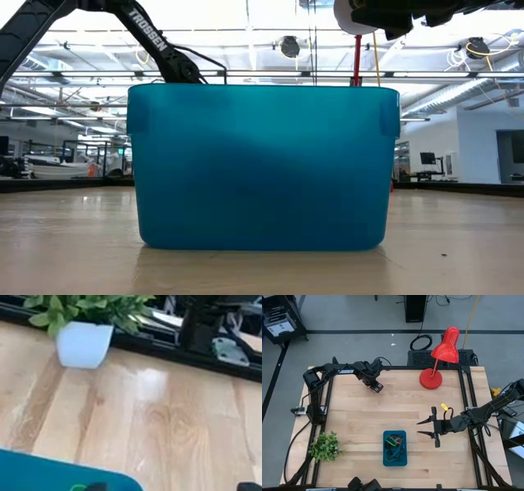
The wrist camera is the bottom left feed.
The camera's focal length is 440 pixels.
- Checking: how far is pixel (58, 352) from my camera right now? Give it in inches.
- About 21.9 inches.
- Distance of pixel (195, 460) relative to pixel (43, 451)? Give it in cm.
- About 16.0 centimeters.
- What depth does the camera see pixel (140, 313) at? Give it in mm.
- About 546 millimeters.
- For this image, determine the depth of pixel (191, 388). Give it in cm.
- About 59.6 centimeters.
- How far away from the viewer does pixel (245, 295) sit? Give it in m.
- About 0.598 meters.
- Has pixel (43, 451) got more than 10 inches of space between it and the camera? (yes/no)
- Yes.
